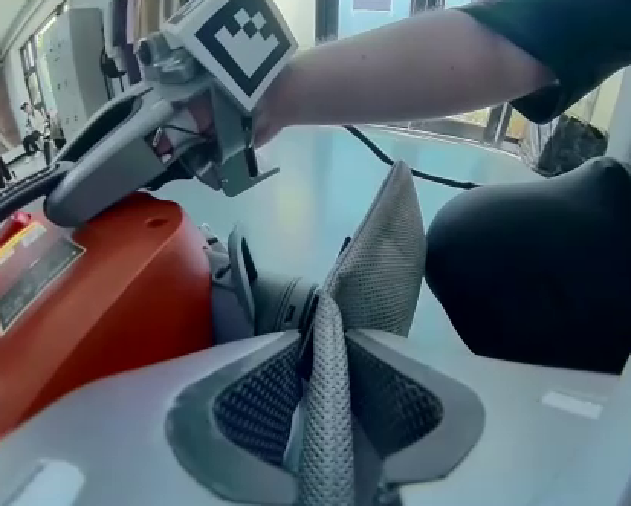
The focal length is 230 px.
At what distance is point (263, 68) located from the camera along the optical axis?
11.6cm

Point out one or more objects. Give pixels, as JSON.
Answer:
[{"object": "grey mesh dust bag", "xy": [382, 256]}, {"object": "round grey inlet", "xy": [268, 301]}]

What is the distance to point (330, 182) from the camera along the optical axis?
110.0 cm

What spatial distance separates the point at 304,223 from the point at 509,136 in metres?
2.11

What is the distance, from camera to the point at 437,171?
1.20 metres

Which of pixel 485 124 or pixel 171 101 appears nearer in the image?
pixel 171 101

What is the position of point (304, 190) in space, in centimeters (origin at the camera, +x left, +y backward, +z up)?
(5.1, -105.0, 29.4)

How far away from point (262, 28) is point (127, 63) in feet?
7.53

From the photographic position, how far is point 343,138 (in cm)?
155.5

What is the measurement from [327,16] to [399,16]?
1.855 feet

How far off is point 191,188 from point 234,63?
3.771 ft

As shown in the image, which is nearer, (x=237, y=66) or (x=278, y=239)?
(x=237, y=66)

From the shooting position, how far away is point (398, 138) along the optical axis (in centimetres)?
160.5

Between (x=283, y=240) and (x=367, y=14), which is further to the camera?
(x=367, y=14)

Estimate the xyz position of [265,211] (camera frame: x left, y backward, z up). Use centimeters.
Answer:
(21.1, -93.5, 16.9)

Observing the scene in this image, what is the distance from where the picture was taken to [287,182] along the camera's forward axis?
3.607 feet

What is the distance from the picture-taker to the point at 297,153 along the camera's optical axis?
4.449 ft

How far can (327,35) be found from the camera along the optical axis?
134.6 cm
